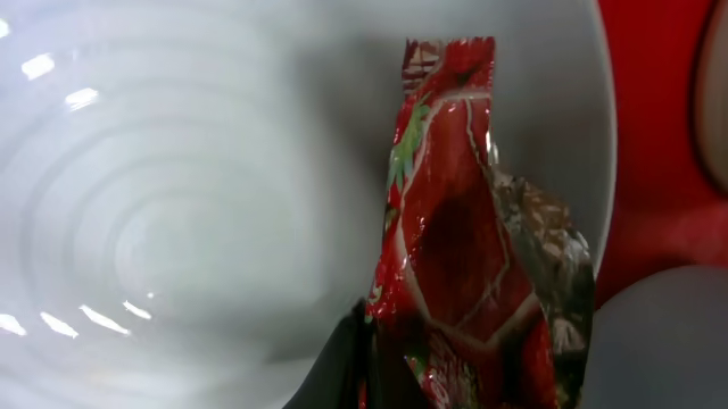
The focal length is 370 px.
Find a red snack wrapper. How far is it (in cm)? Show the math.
Position in the image: (484, 274)
Opposite edges: (384, 221), (570, 223)
Size in the image = sqrt((570 - 384)^2 + (223 - 221)^2) = 186 px
Physical size: about 3.7 cm
Distance = focal length * physical size / size in the image = 370 * 3.7 / 186 = 7.4 cm
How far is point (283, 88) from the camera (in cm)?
7.8
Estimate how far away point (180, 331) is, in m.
0.09
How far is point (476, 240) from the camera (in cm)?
7.9
